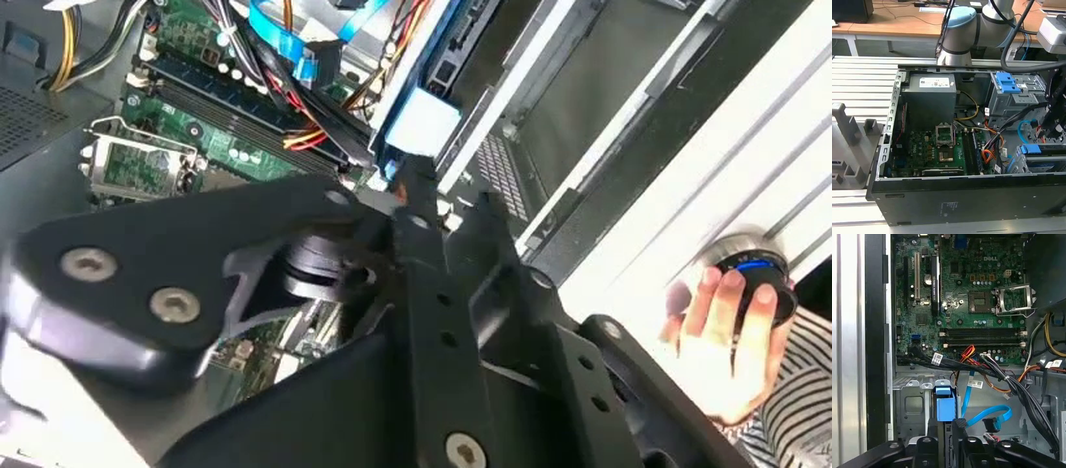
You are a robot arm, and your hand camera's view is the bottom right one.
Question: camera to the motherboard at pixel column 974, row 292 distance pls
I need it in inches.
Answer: ~14.6 inches

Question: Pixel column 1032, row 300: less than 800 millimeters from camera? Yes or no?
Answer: yes

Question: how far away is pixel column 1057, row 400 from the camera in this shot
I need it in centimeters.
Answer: ~28.9 centimeters

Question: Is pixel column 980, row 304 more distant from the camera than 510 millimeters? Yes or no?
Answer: no

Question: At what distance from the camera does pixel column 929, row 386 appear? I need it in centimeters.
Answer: ~21.8 centimeters

